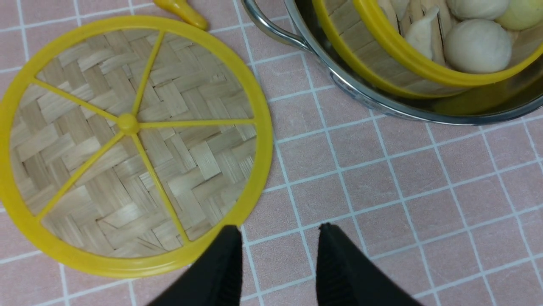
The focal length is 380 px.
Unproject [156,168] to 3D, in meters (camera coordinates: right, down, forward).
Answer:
(-0.093, 0.008, 0.305)

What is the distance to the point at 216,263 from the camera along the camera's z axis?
0.293 ft

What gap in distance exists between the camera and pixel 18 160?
300 millimetres

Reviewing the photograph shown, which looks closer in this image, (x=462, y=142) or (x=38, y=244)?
(x=38, y=244)

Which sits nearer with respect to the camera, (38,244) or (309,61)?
(38,244)

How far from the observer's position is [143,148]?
11.95 inches

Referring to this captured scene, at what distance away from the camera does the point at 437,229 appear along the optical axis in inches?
13.10

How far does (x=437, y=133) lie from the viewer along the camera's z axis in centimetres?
35.2

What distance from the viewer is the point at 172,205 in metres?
0.305

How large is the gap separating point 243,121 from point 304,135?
0.056 metres

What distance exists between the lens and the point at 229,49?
1.111 feet

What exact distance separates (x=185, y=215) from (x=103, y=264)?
0.069 meters

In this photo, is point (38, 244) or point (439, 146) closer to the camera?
point (38, 244)

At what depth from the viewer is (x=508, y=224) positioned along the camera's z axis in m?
0.341

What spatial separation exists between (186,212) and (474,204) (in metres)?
0.250

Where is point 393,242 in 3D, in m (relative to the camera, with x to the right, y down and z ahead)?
(0.101, 0.071, 0.326)

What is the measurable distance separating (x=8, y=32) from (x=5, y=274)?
0.197m

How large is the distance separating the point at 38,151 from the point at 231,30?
19.1cm

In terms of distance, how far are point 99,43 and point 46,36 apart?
0.045m

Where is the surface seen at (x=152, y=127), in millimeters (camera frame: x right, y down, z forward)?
(-97, -24, 307)

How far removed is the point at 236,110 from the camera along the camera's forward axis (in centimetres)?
32.9
